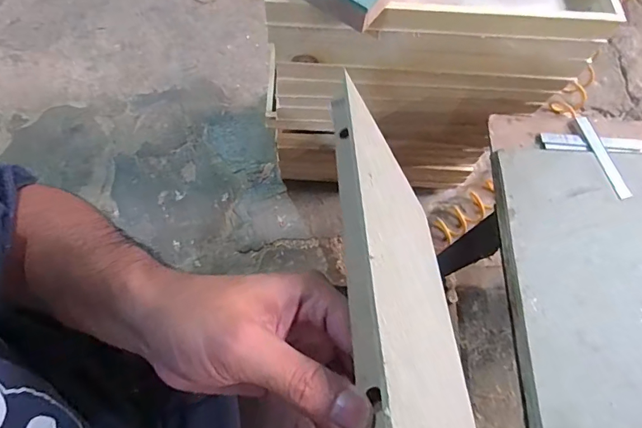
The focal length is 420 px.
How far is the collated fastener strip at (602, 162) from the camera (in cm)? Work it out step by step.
Edge pixels: (577, 116), (627, 199)
True span: about 11.0 cm
Span in pixels = sqrt((627 - 577)^2 + (199 - 116)^2) = 97 px
Distance from the camera = focal length * true span / span in pixels = 420 * 11.0 / 97 = 47.6 cm
